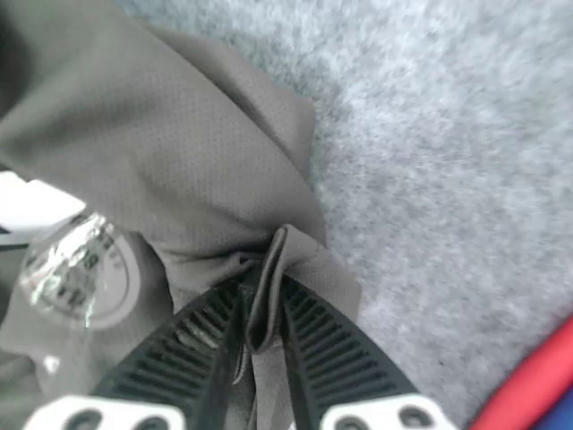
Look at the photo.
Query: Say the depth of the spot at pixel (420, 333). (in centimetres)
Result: Maybe 16.5 cm.
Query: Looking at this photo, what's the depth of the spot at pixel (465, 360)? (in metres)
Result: 0.170 m from the camera.
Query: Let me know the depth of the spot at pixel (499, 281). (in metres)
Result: Somewhere near 0.157 m.
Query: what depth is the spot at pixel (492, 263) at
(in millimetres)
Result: Roughly 155 mm.
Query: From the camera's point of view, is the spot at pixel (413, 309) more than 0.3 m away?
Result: No.
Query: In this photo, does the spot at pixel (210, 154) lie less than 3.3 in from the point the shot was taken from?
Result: No.
